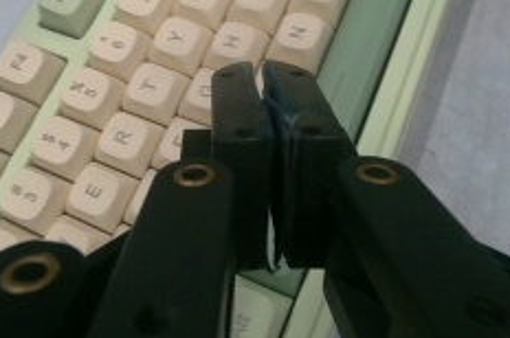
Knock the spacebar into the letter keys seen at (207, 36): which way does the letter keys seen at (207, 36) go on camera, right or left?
left

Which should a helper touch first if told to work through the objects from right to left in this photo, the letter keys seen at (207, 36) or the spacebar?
the spacebar

